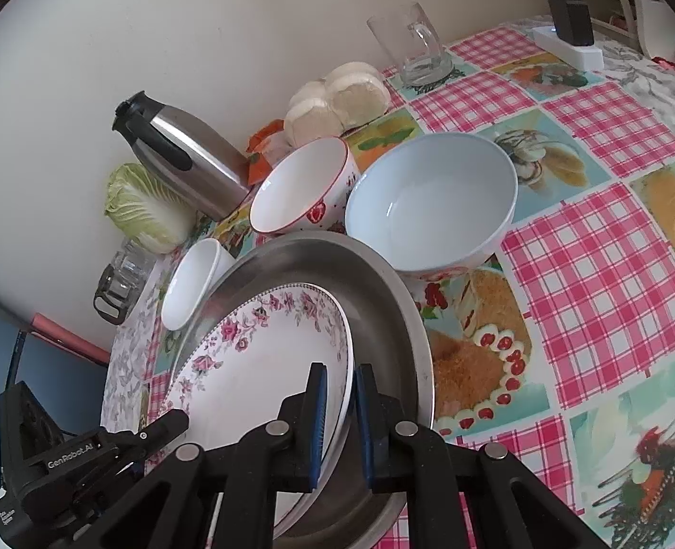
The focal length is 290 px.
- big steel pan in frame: 1
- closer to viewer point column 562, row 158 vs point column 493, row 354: point column 493, row 354
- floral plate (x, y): column 260, row 368
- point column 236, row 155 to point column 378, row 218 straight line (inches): 14.2
